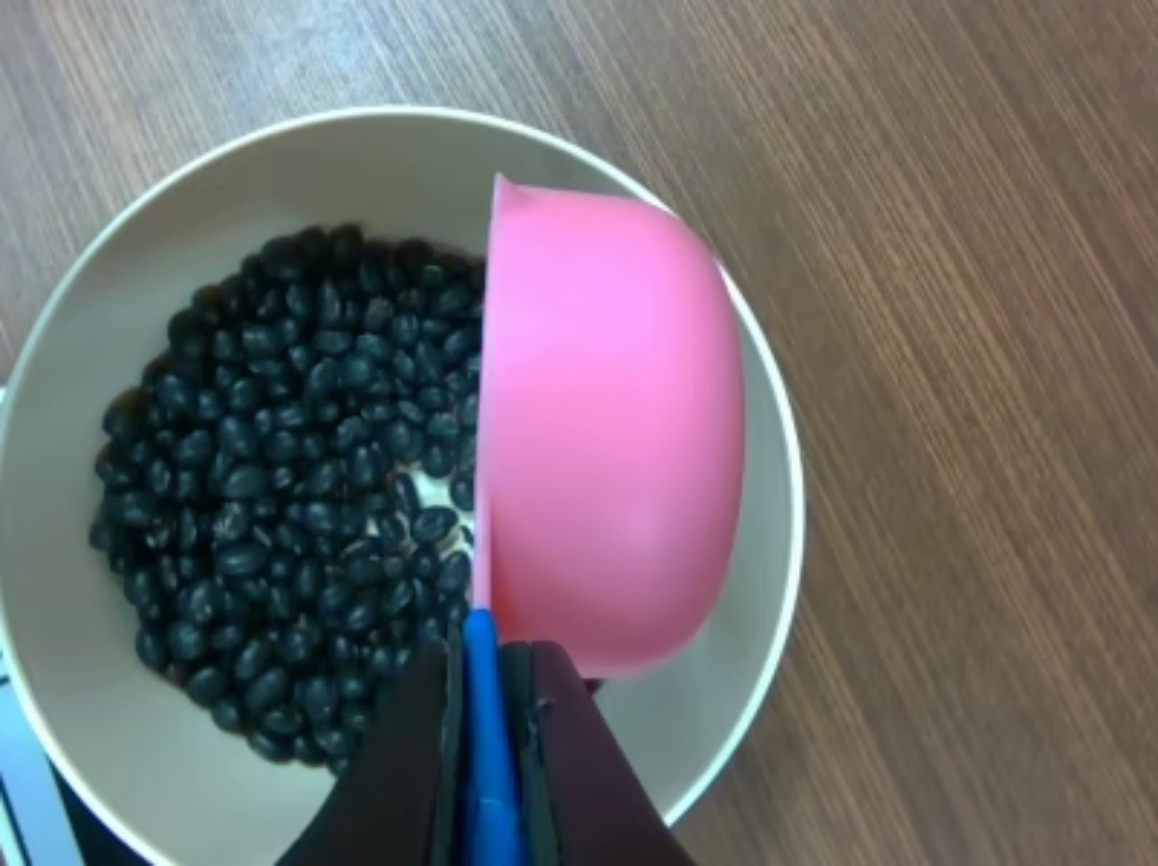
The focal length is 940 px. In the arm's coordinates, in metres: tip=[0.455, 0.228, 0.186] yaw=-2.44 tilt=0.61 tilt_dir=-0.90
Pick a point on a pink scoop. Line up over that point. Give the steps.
Pink scoop: pixel (613, 391)
Where the gripper would land: (491, 687)
Error right in the picture ≈ 0.016 m
Error up in the picture ≈ 0.033 m
Picture right, in the arm's axes = (cos(yaw), sin(yaw)) = (cos(-2.44), sin(-2.44)) = (-0.764, -0.645)
Picture up, in the arm's axes = (-sin(yaw), cos(yaw)) = (0.645, -0.764)
Move = error right · picture right + error up · picture up = 0.016 · (-0.764, -0.645) + 0.033 · (0.645, -0.764) = (0.009, -0.036) m
New position = tip + move = (0.455, 0.228) + (0.009, -0.036) = (0.464, 0.192) m
Distance to move = √(0.009² + (-0.036)²) = 0.037 m
Already lined up (within 0.02 m)? 0.037 ≥ 0.02, so no
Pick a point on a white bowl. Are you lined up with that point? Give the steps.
White bowl: pixel (391, 168)
Where the gripper would land: (491, 687)
Error right in the picture ≈ -0.022 m
Error up in the picture ≈ 0.097 m
Picture right, in the arm's axes = (cos(yaw), sin(yaw)) = (cos(-2.44), sin(-2.44)) = (-0.764, -0.645)
Picture up, in the arm's axes = (-sin(yaw), cos(yaw)) = (0.645, -0.764)
Move = error right · picture right + error up · picture up = -0.022 · (-0.764, -0.645) + 0.097 · (0.645, -0.764) = (0.079, -0.060) m
New position = tip + move = (0.455, 0.228) + (0.079, -0.060) = (0.534, 0.168) m
Distance to move = √(0.079² + (-0.060)²) = 0.099 m
Lined up (within 0.02 m)? 0.099 ≥ 0.02, so no
